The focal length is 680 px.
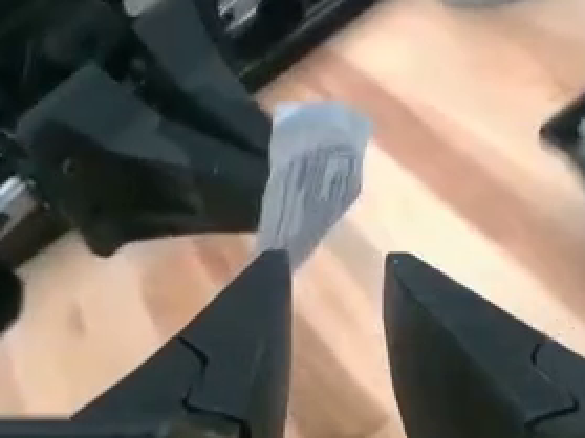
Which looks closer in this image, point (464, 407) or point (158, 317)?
point (464, 407)

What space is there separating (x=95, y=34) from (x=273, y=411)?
0.151 metres

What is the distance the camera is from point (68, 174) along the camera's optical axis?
7.18 inches

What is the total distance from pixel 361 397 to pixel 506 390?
0.877 feet

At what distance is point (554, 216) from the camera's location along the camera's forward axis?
1.112ft

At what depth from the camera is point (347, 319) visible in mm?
356

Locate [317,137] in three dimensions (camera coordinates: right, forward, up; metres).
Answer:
(0.005, 0.148, 0.018)

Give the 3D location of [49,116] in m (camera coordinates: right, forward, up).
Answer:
(-0.062, 0.172, 0.026)

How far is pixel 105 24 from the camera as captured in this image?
0.200m

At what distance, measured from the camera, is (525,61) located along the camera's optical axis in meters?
0.416

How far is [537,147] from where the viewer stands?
1.213 feet

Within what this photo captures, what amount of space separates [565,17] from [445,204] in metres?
0.155

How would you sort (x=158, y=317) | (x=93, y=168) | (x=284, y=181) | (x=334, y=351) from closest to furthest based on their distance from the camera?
(x=284, y=181) → (x=93, y=168) → (x=334, y=351) → (x=158, y=317)

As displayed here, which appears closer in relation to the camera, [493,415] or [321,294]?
[493,415]

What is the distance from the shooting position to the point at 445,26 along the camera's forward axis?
474mm

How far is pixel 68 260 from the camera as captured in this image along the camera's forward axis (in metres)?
0.499

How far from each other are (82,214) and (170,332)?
0.227 m

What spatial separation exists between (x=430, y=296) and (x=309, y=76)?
0.436m

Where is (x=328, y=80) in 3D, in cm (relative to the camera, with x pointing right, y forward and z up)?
(2.6, 49.6, 10.2)

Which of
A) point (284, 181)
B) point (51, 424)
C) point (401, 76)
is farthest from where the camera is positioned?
point (401, 76)

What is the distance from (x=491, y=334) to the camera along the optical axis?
0.258ft

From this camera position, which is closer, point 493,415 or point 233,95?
point 493,415
